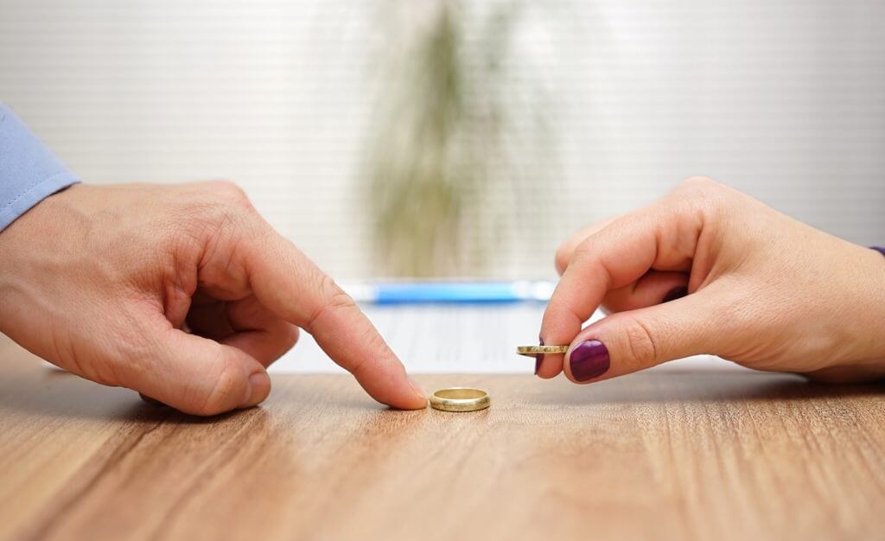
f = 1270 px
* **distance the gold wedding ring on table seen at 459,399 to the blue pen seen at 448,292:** 28.4 centimeters
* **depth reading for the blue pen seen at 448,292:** 75.1 centimeters
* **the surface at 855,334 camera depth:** 48.1 centimeters
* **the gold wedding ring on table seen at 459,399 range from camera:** 46.9 centimeters
